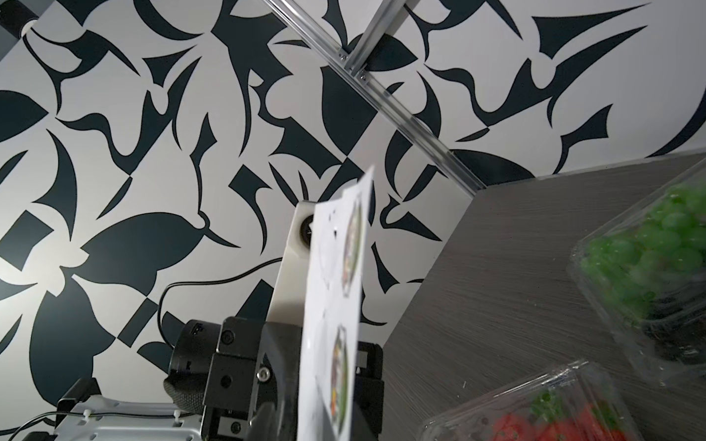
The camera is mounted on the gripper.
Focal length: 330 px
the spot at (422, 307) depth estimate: 698 millimeters
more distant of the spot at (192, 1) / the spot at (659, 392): the spot at (192, 1)
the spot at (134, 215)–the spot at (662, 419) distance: 789 millimeters
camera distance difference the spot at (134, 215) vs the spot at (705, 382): 309 millimeters
